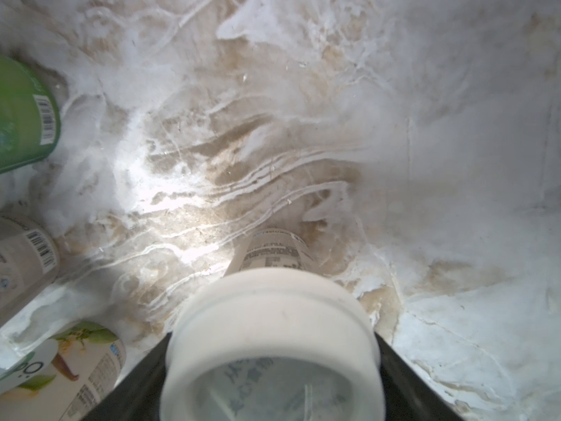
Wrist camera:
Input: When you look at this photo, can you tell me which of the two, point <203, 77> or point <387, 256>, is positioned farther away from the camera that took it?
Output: point <387, 256>
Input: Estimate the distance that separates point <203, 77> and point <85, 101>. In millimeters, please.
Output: approximately 60 mm
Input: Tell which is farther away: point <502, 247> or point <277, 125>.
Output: point <502, 247>
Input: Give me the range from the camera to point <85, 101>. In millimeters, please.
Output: approximately 113 mm
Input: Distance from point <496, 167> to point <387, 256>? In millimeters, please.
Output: approximately 71 mm
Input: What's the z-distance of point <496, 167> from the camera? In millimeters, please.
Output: approximately 131 mm
